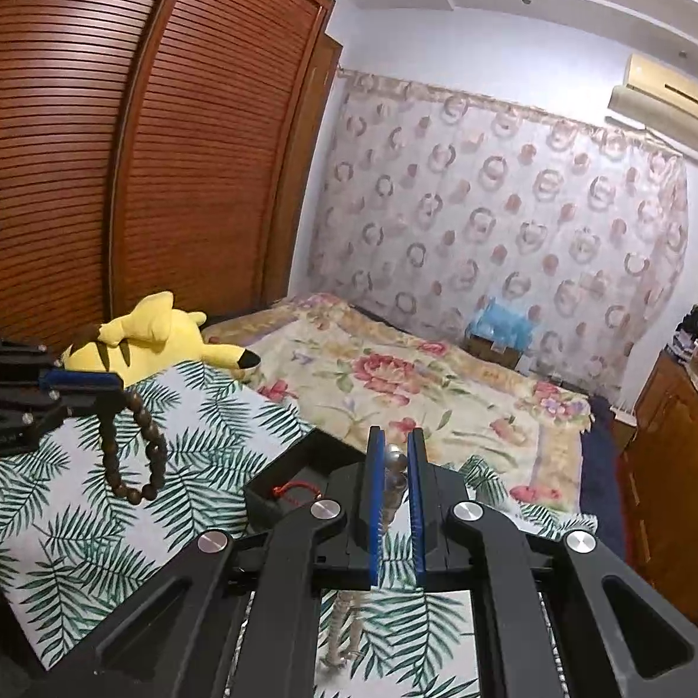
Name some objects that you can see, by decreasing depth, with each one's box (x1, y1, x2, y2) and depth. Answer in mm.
- blue plastic bag: [467, 298, 534, 352], 2068 mm
- patterned curtain: [310, 71, 687, 399], 2035 mm
- floral bed: [205, 294, 591, 518], 1226 mm
- yellow plush toy: [62, 291, 260, 386], 711 mm
- black box: [244, 429, 366, 532], 426 mm

